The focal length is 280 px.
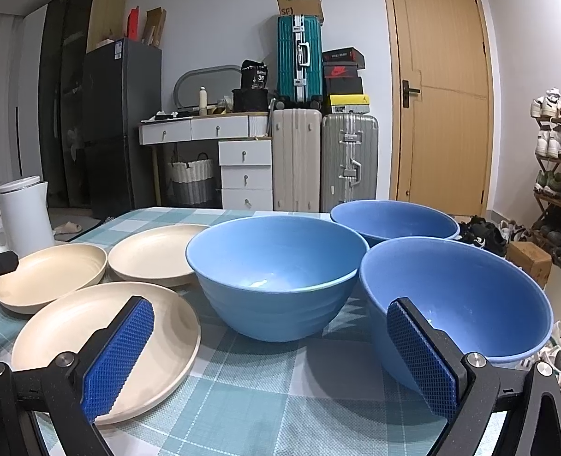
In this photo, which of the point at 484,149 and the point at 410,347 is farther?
the point at 484,149

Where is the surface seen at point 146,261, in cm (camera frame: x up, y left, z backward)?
(-5.7, 22.7, -43.9)

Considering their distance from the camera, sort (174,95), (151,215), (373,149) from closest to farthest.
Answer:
(151,215)
(373,149)
(174,95)

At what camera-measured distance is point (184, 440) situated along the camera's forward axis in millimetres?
169

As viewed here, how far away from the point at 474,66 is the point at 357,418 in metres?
3.12

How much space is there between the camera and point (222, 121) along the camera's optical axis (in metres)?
1.95

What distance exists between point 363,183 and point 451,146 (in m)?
1.23

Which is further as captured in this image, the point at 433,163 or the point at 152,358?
the point at 433,163

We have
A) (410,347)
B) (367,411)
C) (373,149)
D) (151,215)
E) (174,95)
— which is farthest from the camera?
(174,95)

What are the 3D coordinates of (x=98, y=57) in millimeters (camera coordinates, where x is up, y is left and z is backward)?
(1528, 1620, -1798)

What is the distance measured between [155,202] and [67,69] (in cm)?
178.7

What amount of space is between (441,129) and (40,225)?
2924mm

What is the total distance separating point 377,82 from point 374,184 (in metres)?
1.04

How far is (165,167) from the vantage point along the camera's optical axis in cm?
233.5

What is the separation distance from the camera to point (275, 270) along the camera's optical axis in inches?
14.80

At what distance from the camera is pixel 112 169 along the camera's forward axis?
7.091 ft

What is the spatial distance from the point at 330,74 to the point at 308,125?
0.47m

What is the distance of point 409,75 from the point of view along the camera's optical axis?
7.016 feet

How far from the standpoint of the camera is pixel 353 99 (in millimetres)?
1847

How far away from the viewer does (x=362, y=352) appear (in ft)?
0.89

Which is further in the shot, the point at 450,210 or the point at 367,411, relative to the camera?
the point at 450,210

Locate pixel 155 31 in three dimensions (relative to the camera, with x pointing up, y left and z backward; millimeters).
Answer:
(1937, 1217, -2087)

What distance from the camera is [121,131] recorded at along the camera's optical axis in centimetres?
201.6
